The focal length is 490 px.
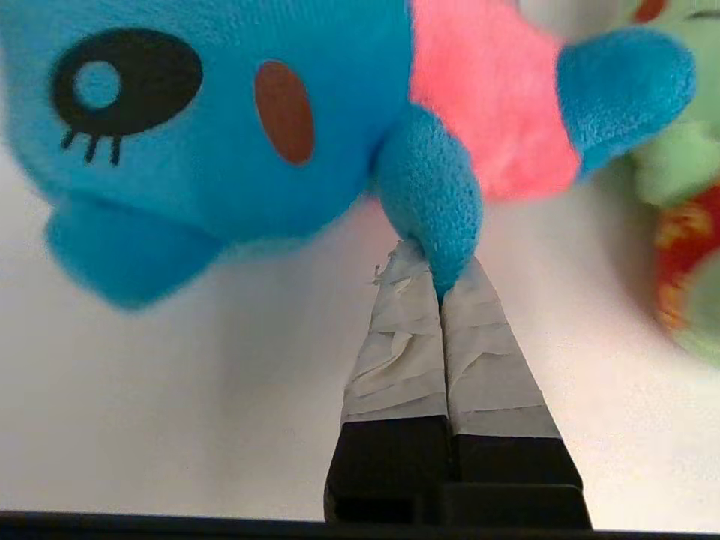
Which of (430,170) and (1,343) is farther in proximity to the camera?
(1,343)

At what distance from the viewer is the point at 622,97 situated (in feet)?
0.430

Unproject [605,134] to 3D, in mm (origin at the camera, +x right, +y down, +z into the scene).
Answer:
(70, -39, 137)

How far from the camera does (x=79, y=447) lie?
0.163 m

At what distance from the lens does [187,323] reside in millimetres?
173

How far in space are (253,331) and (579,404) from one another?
0.126m

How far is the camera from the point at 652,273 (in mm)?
210

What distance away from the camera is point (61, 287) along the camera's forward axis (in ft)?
0.567

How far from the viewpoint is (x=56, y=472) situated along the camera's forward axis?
16.3 centimetres

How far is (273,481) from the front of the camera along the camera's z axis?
0.523 ft

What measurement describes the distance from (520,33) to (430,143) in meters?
0.045

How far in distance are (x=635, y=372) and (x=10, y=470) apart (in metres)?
0.229

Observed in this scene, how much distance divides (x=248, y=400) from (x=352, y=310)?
0.158 ft

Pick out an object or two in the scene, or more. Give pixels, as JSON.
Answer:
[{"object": "teal-blue toy", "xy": [219, 135]}]

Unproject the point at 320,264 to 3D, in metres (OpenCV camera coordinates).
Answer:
(-0.015, -0.002, 0.188)

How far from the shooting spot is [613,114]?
5.24 inches

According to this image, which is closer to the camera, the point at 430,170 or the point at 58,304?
the point at 430,170
